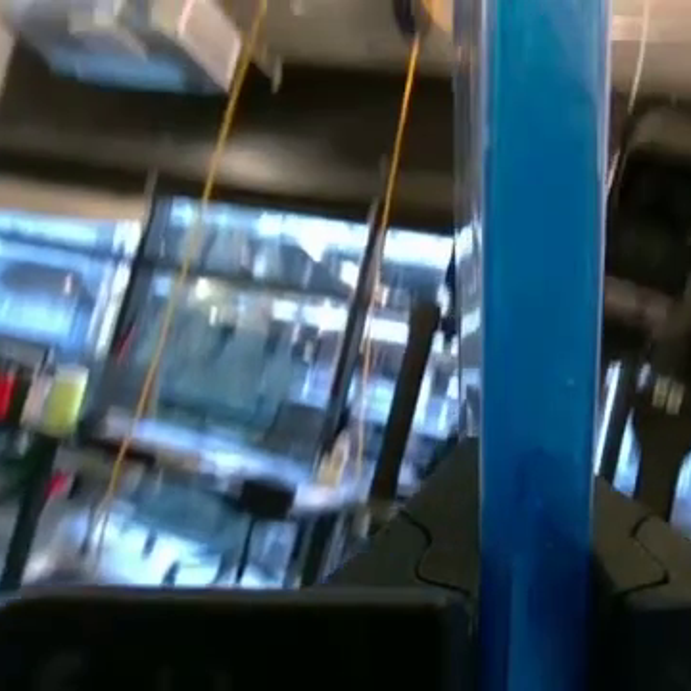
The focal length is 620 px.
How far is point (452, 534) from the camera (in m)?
0.068
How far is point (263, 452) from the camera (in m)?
3.302
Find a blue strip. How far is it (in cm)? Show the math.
Position in the image: (542, 35)
Opposite edges: (484, 345), (597, 345)
Span in pixels = 597 - 484 = 113 px
Real span ≈ 1.1 cm
Depth = focal length * real span / span in pixels = 620 * 1.1 / 113 = 6.0 cm
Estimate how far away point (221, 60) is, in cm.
345.9
